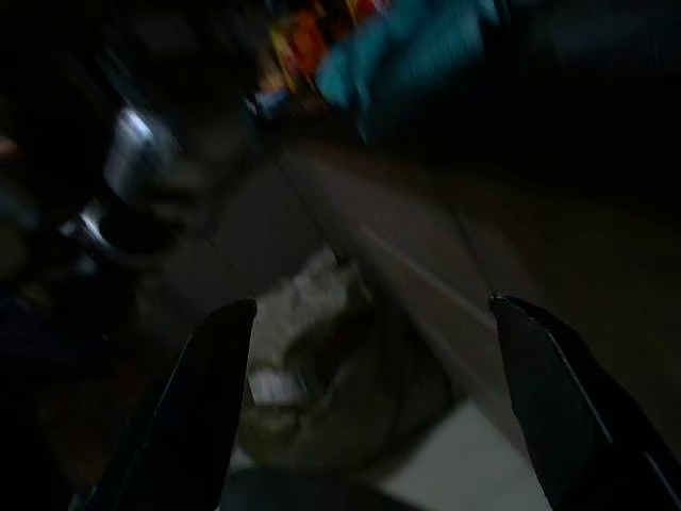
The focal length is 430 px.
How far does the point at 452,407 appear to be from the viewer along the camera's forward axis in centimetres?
96.4

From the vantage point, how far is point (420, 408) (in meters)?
0.932

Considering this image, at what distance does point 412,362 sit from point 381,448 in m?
0.193

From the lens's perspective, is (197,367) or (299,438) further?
(299,438)

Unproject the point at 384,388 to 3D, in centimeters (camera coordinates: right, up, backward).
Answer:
(9.6, -29.0, -89.8)

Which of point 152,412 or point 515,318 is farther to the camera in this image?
point 515,318

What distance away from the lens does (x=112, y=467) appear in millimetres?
62

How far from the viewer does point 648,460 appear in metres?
0.061

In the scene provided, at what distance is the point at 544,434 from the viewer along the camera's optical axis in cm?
8.1

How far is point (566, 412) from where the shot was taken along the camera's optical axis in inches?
2.89

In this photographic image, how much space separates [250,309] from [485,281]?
0.305 m

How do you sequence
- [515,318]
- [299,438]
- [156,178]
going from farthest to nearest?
[299,438] > [156,178] > [515,318]

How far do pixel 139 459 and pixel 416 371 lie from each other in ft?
3.050

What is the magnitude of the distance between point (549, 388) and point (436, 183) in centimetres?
26.0

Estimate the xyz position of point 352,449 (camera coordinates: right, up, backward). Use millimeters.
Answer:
(29, -416, -891)

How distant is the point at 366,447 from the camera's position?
2.944ft

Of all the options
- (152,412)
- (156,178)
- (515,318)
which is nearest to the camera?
(152,412)

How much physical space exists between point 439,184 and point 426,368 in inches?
27.92

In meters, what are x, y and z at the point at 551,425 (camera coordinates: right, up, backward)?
(0.039, -0.032, -0.078)

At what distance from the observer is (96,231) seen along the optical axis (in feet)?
0.895

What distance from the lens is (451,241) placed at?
378 millimetres

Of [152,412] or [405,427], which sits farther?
[405,427]
